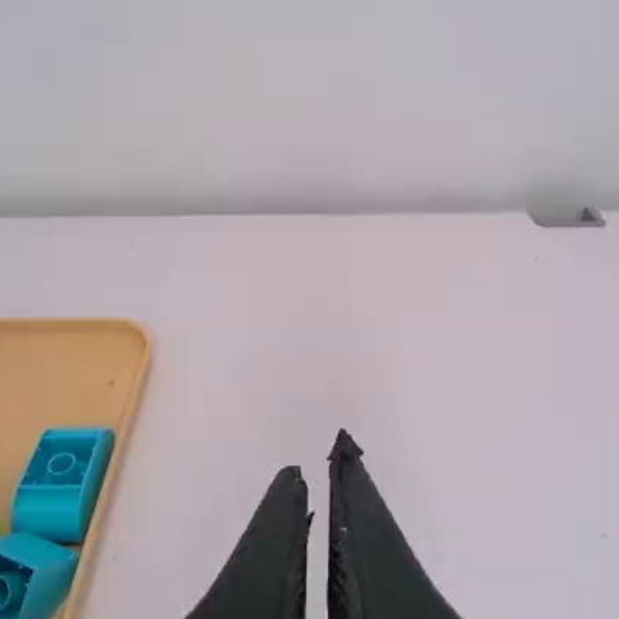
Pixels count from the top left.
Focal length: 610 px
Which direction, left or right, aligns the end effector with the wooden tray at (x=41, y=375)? left
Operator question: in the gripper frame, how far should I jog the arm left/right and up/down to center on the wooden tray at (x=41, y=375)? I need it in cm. left by 17.6 and down by 15.4
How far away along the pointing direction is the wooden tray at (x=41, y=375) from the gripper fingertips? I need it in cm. 24.5
